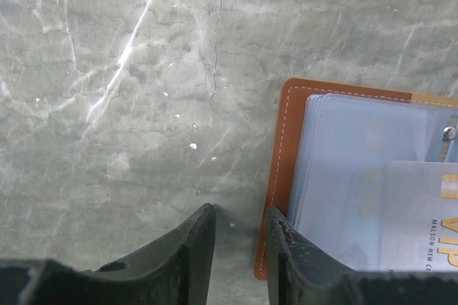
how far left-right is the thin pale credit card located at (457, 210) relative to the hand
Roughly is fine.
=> right by 0.10 m
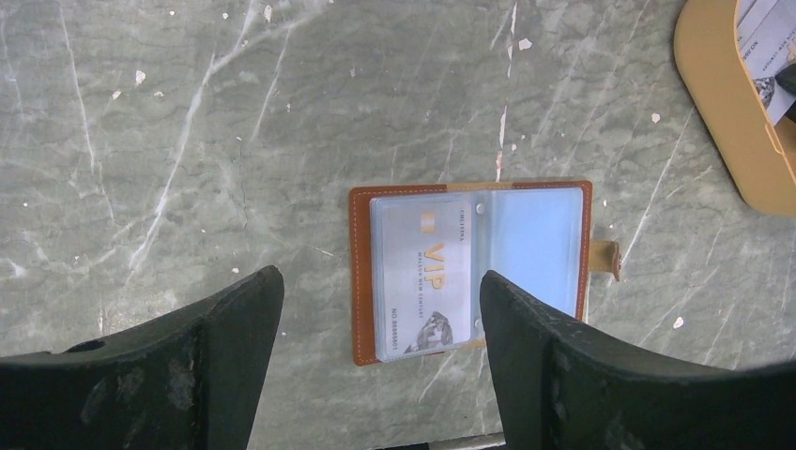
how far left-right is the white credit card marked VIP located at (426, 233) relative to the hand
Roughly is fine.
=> right by 0.02 m
